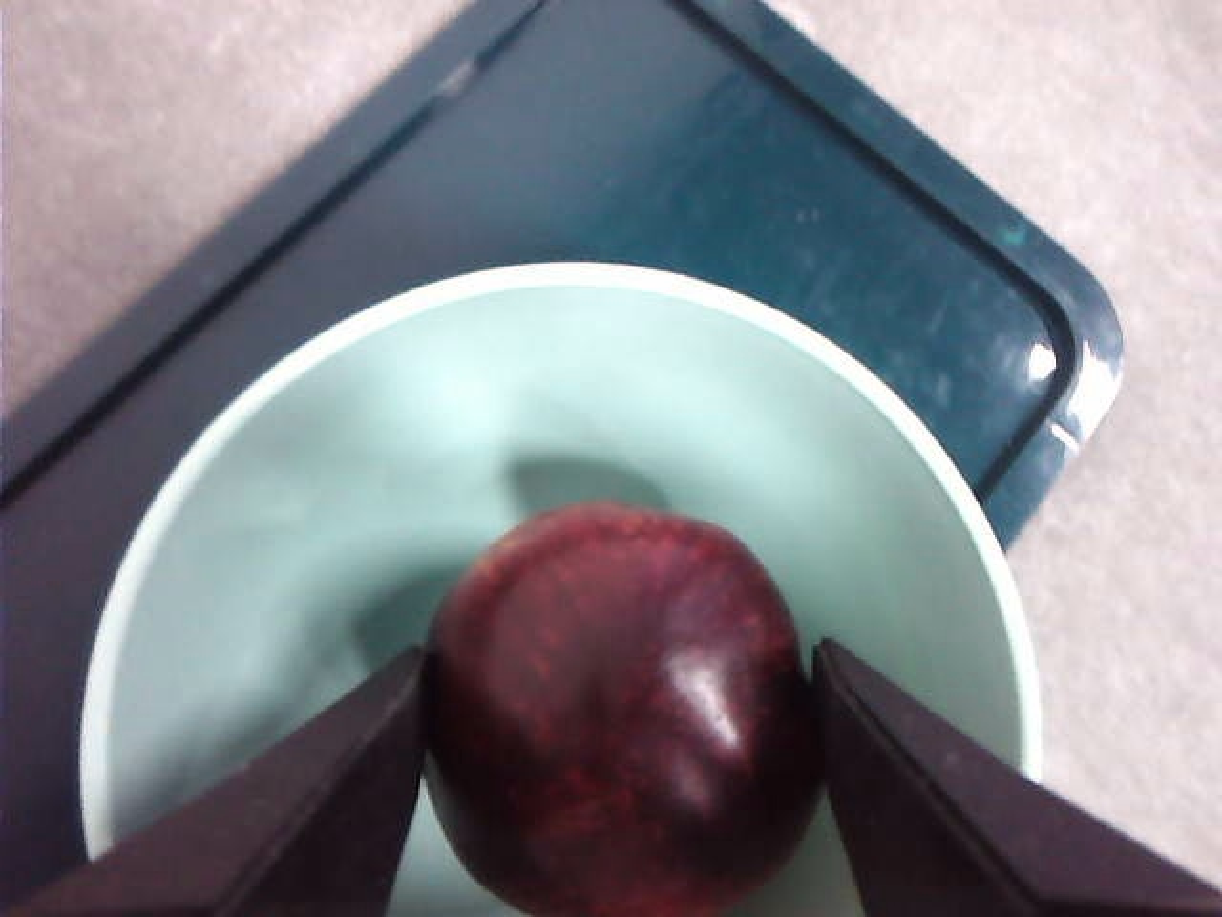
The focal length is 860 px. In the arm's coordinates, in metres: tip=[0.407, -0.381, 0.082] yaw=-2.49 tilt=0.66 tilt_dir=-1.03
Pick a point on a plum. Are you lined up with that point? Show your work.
Plum: pixel (621, 736)
Going straight down, the gripper lands at: (632, 668)
Error right in the picture ≈ -0.003 m
Error up in the picture ≈ -0.009 m
Picture right, in the arm's axes = (cos(yaw), sin(yaw)) = (cos(-2.49), sin(-2.49)) = (-0.795, -0.606)
Picture up, in the arm's axes = (-sin(yaw), cos(yaw)) = (0.606, -0.795)
Move = error right * picture right + error up * picture up = -0.003 * (-0.795, -0.606) + (-0.009) * (0.606, -0.795) = (-0.003, 0.009) m
New position = tip + move = (0.407, -0.381) + (-0.003, 0.009) = (0.404, -0.372) m
Length of the move = sqrt((-0.003)^2 + 0.009^2) = 0.009 m
Lined up (within 0.02 m)? 0.009 < 0.02, so yes
